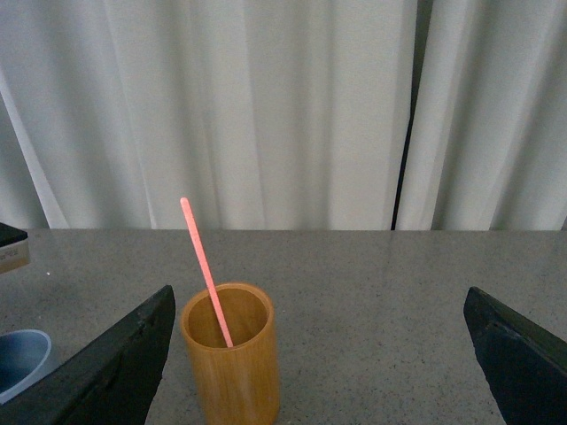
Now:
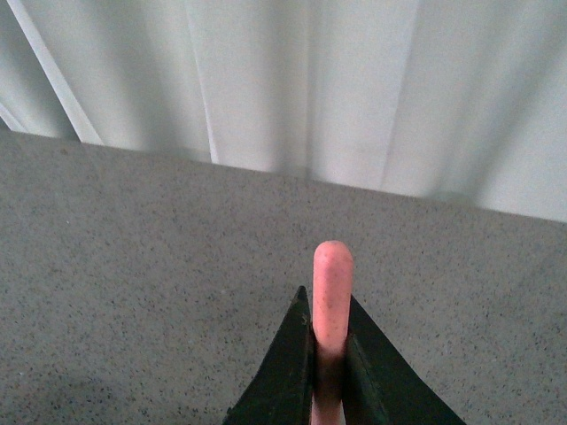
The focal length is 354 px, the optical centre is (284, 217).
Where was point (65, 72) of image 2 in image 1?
[48, 177]
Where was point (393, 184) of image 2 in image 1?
[272, 223]
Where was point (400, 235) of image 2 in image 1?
[277, 248]
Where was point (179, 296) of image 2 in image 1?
[136, 297]
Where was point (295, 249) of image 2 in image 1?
[211, 263]
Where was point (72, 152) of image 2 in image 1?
[45, 234]
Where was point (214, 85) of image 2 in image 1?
[151, 174]
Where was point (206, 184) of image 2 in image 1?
[149, 239]
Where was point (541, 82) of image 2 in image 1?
[328, 152]
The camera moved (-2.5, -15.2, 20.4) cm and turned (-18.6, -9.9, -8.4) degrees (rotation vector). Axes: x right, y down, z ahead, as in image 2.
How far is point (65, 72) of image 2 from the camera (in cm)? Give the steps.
Match in image 1: (48, 177)
Lens distortion: small
Without the rotation = (48, 177) rotated by (18.6, 9.9, 8.4) degrees = (125, 30)
Parallax in x = 125 - 65 = 60 px
Pixels from centre = 125 - 284 = -159 px
Depth = (focal length * move right - pixels from centre * move ahead) / parallax = (354 * (-2.5) - (-159) * 20.4) / 60 = (-885 - (-3243.6)) / 60 = 2358.6 / 60 = 39.3 cm
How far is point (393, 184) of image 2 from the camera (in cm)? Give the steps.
Match in image 1: (272, 223)
Lens distortion: small
Without the rotation = (272, 223) rotated by (18.6, 9.9, 8.4) degrees = (343, 107)
Parallax in y = 107 - 184 = -77 px
Pixels from centre = 107 - 217 = -110 px
Depth = (focal length * move down - pixels from centre * move ahead) / parallax = (354 * (-15.2) - (-110) * 20.4) / (-77) = (-5380.8 - (-2244)) / (-77) = -3136.8 / (-77) = 40.7 cm
